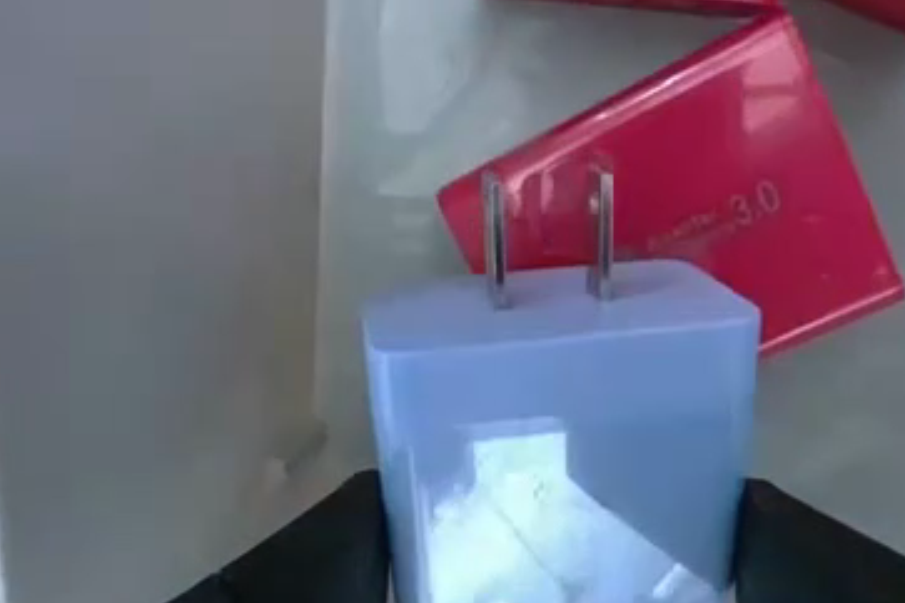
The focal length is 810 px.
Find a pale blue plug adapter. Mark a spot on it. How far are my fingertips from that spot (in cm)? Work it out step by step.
Where the fingertips would meet: at (556, 513), depth ≈ 11.0 cm
Pale blue plug adapter: at (564, 502), depth ≈ 9.5 cm
Forward = object depth − fingertip depth = 9.5 − 11.0 = -1.5 cm
Right of the fingertips ≈ 0.0 cm
Down from the fingertips ≈ -0.4 cm
Distance = √(forward² + right² + down²) = √((-1.5)² + 0.0² + (-0.4)²) = 1.6 cm
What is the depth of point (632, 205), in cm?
11.1
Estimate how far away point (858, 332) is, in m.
0.143
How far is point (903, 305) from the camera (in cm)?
14.0
